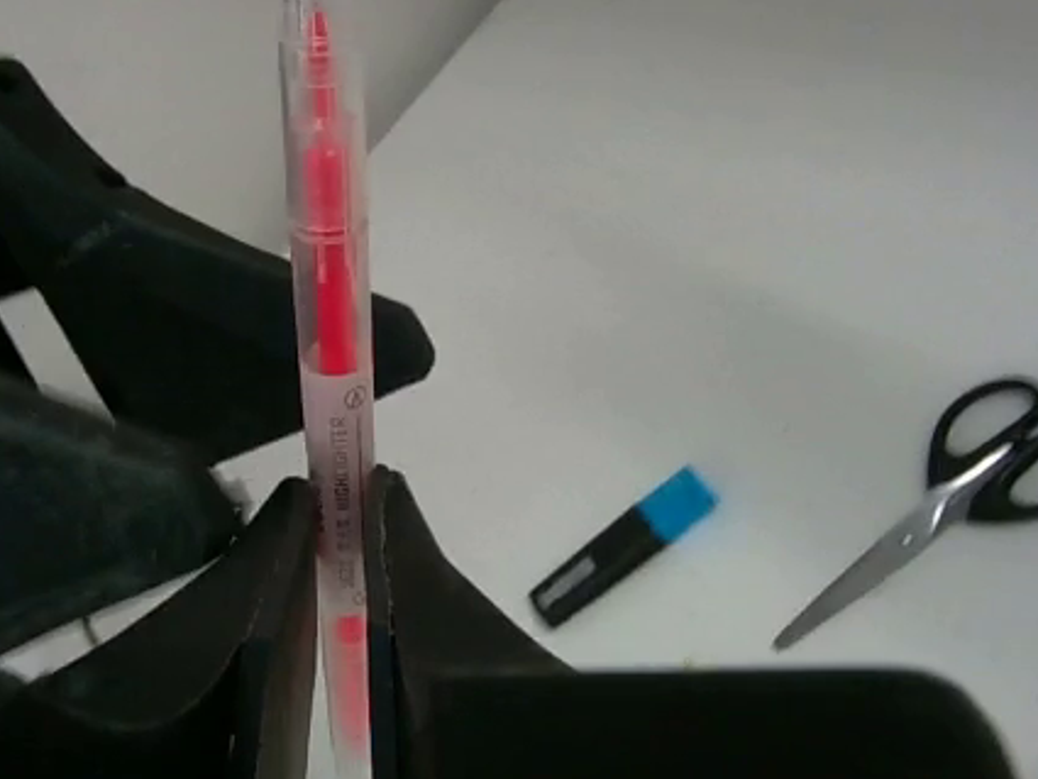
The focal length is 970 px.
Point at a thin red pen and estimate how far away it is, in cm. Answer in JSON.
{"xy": [323, 218], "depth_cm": 11.8}
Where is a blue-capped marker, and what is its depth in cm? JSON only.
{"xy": [626, 543], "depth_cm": 47.0}
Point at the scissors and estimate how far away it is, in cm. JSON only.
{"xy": [963, 487], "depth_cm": 40.5}
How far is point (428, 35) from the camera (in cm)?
84.8
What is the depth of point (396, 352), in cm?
17.4
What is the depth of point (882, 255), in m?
0.490
